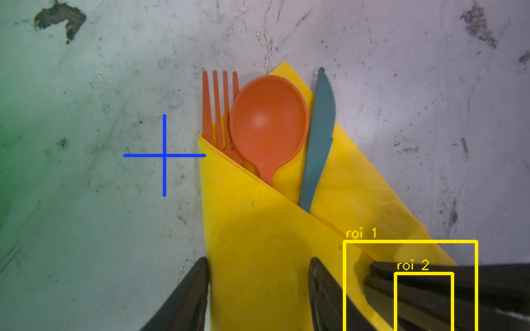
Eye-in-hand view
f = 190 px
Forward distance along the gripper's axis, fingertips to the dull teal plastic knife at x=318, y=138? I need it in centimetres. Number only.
3.9

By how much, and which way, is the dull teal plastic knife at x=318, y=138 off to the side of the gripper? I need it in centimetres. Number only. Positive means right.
3.4

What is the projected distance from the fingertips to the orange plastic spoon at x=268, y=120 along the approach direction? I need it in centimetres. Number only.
3.6

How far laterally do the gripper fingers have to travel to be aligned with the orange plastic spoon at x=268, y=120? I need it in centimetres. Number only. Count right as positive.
0.5

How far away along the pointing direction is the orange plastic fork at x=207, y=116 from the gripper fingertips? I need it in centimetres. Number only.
4.6

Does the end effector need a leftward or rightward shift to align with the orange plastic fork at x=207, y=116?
left

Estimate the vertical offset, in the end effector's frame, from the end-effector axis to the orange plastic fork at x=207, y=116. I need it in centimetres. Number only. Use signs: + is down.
-6.2

